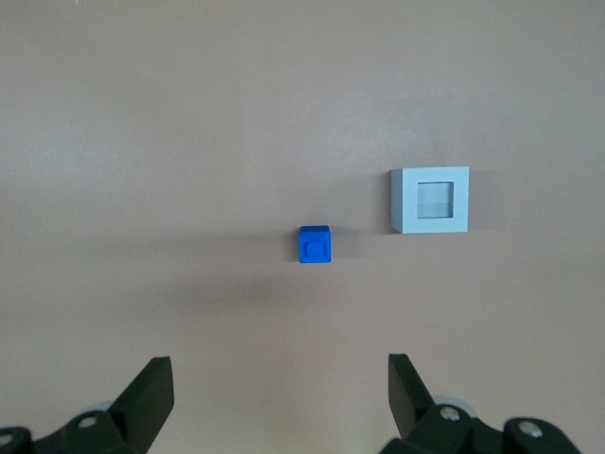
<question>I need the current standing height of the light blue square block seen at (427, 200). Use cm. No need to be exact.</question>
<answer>8cm</answer>
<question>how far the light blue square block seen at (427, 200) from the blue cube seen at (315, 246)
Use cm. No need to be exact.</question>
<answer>17cm</answer>
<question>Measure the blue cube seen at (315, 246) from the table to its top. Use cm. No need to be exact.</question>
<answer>7cm</answer>
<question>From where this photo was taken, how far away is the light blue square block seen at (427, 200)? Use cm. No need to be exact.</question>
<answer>51cm</answer>
